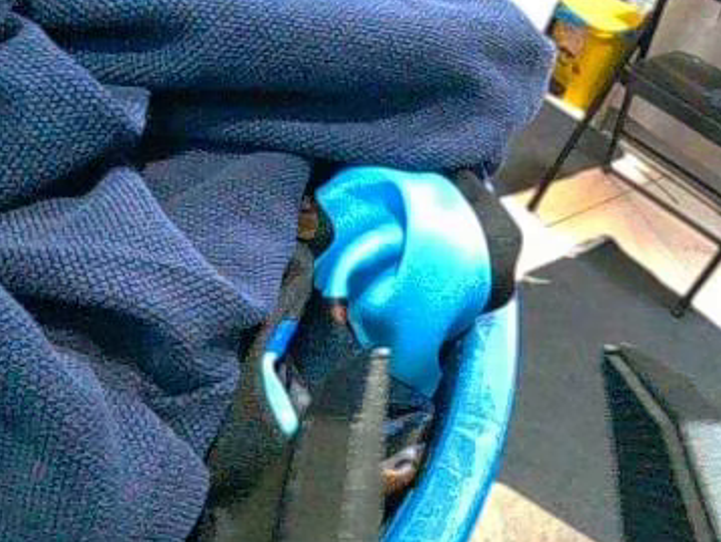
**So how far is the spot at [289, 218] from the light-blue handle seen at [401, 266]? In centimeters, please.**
2.5cm or so.

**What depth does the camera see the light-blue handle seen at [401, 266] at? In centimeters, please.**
Looks like 16.9cm.

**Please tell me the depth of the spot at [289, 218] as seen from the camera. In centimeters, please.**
16.9cm, roughly.

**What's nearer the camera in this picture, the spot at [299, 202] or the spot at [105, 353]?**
Closer: the spot at [105, 353]

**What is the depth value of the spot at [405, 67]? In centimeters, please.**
I'd say 17.9cm.

